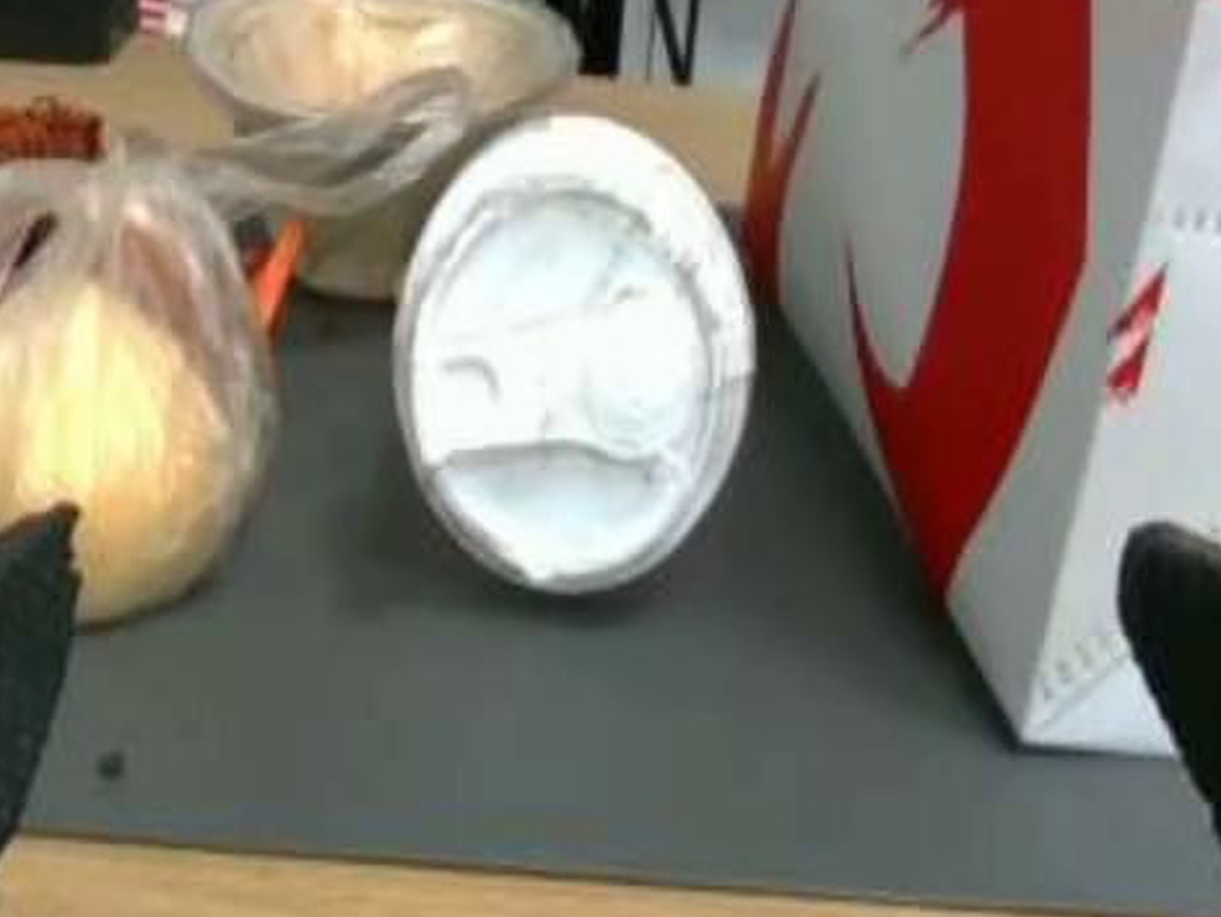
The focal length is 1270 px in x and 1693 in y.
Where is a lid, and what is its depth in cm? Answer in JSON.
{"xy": [575, 318], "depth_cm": 29.8}
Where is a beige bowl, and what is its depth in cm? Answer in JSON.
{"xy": [297, 45], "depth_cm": 54.3}
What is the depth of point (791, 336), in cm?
47.9
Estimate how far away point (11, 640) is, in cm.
10.4
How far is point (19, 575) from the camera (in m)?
0.10
